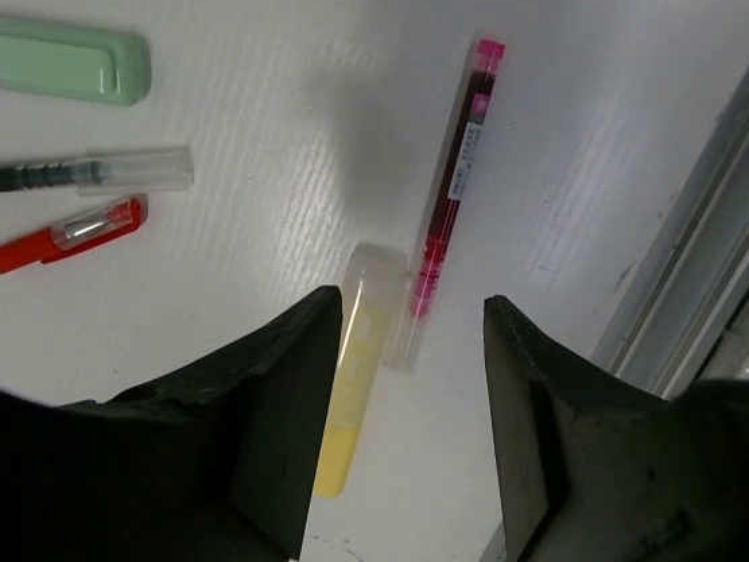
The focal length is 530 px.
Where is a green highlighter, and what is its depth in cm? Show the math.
Pixel: (76, 62)
Opposite edges: (69, 98), (79, 25)
Size in pixels = sqrt((79 - 69)^2 + (98 - 25)^2) = 74 px
Real size: about 2.6 cm
Depth = focal length * real size / size in pixels = 530 * 2.6 / 74 = 18.6 cm
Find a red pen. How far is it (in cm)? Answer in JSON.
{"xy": [68, 233], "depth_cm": 20.5}
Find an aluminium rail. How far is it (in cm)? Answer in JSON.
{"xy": [728, 213], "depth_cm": 22.3}
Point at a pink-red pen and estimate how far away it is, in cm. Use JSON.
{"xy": [451, 192], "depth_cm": 20.3}
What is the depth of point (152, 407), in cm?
6.6
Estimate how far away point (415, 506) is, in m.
0.27
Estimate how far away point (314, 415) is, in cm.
12.1
